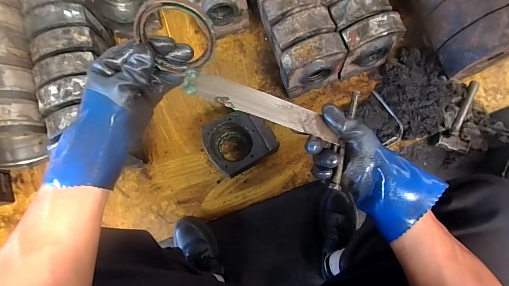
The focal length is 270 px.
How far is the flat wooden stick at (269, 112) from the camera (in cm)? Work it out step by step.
Edge pixels: (183, 82), (339, 137)
Physical span across the line of sight ~ 22.1 cm
Span in the image = sqrt((339 - 183)**2 + (137 - 82)**2) = 165 px
Depth = focal length * physical span / span in the image = 270 * 22.1 / 165 = 36.2 cm
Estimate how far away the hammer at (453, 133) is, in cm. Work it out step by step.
Edge pixels: (479, 83), (447, 150)
Physical span across the line of sight ~ 22.2 cm
Span in the image = sqrt((479 - 447)**2 + (150 - 83)**2) = 74 px
Depth = focal length * physical span / span in the image = 270 * 22.2 / 74 = 81.0 cm
